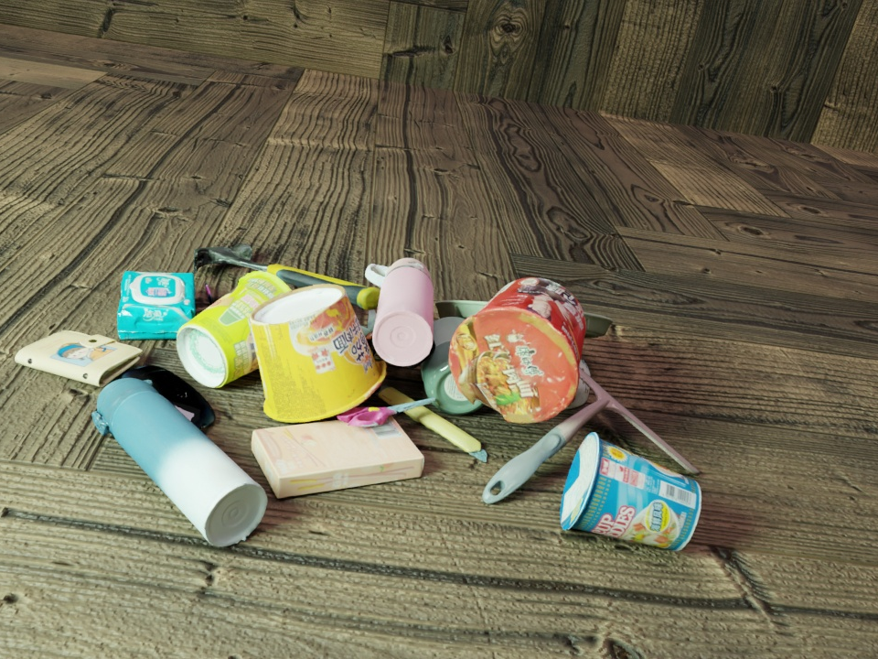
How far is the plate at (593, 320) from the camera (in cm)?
109.3
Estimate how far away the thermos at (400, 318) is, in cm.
97.8
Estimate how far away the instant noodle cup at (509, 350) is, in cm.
89.5
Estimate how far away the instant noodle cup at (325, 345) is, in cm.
91.0
